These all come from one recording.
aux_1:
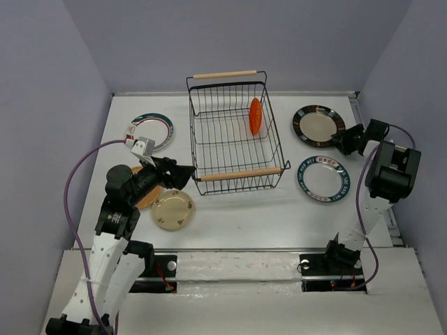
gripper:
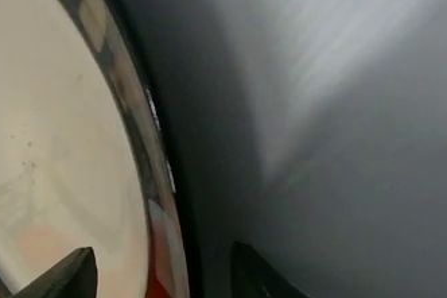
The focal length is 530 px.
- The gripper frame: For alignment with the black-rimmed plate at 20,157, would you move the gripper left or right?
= left
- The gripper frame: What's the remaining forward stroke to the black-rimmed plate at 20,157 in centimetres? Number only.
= 6.4
